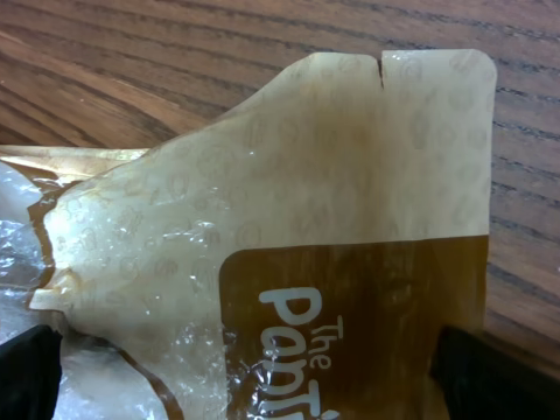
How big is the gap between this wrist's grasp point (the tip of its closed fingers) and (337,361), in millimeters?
20

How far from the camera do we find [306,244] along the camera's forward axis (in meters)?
0.095

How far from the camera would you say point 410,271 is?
95 millimetres

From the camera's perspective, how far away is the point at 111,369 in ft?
0.330

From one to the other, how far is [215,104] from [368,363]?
8.1cm

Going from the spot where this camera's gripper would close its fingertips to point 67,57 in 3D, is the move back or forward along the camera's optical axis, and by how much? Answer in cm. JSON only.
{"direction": "forward", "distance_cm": 2.2}

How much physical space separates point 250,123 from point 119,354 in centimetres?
7.2

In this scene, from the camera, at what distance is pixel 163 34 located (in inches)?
4.30

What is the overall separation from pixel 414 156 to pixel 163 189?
64 mm

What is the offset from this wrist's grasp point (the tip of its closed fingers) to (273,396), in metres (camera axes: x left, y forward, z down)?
(-0.004, 0.001, 0.013)

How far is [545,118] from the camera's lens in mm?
91

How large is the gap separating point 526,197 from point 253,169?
0.066 meters

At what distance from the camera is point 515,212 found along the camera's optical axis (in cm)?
9.5

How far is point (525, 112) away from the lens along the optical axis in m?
0.092

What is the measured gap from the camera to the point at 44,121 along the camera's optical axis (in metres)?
0.121

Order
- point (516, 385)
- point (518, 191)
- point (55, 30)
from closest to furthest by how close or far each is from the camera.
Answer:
1. point (516, 385)
2. point (518, 191)
3. point (55, 30)

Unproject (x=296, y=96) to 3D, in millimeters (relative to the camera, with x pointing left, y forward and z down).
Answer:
(-4, 96, -29)

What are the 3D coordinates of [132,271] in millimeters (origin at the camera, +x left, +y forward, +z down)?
(39, 98, 16)

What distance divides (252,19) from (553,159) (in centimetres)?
8.3

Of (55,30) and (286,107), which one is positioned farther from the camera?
(55,30)

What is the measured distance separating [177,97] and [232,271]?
0.178 feet

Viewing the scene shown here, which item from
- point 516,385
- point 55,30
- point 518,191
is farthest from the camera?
point 55,30

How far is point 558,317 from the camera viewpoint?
9.5cm

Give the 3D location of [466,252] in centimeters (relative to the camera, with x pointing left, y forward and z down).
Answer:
(-4.6, 9.6, 1.1)

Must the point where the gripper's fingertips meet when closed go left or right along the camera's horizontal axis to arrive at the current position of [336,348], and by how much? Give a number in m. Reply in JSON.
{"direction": "right", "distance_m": 0.020}

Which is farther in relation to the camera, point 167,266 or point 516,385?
point 167,266
